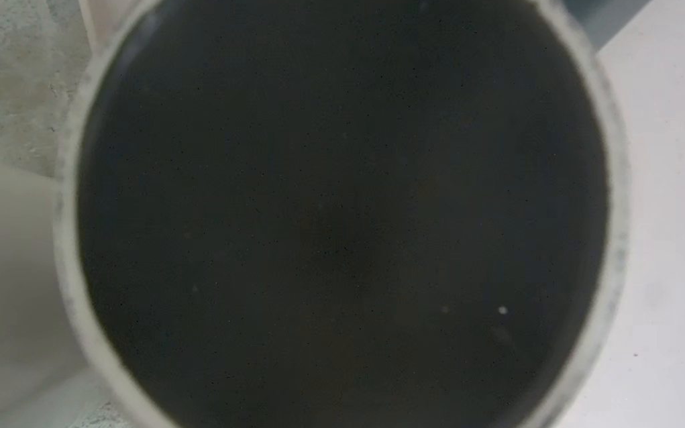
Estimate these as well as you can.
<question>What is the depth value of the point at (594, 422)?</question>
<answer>147 mm.</answer>
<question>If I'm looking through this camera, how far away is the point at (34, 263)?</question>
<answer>101 mm.</answer>
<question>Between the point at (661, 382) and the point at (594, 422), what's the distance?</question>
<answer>25 mm.</answer>
